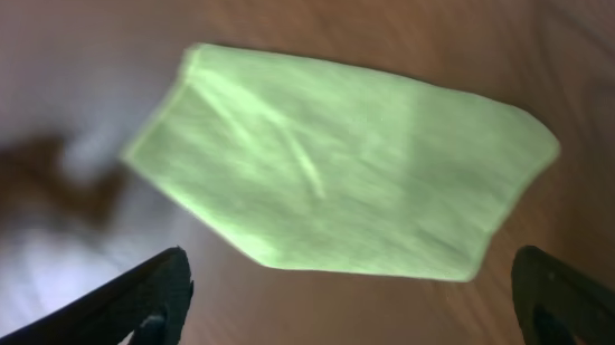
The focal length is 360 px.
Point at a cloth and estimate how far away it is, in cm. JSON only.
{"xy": [339, 182], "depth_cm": 31.5}
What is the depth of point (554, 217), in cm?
35.1
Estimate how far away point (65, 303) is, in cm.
28.3
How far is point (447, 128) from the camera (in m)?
0.329
